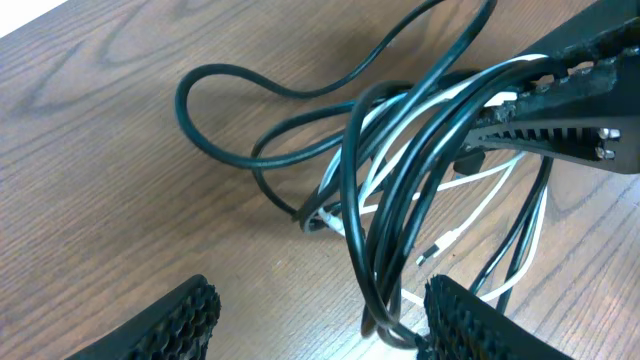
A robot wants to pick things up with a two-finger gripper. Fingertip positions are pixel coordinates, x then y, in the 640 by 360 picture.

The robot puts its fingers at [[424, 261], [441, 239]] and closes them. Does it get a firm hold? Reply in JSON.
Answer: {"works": false, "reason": "too_narrow"}

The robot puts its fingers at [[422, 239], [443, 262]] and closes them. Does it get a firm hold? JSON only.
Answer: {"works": true}

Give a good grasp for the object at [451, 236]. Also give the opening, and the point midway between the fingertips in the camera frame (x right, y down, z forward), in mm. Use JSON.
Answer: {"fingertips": [[432, 228], [454, 255]], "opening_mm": 31, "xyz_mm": [115, 58, 308]}

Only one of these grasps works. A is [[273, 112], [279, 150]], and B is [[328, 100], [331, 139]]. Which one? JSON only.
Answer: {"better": "B", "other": "misses"}

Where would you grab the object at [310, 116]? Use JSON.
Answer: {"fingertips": [[318, 100], [324, 137]]}

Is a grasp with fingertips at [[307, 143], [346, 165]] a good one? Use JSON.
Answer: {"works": true}

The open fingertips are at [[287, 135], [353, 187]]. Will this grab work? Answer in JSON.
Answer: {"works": true}

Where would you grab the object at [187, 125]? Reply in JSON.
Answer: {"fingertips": [[286, 135], [346, 190]]}

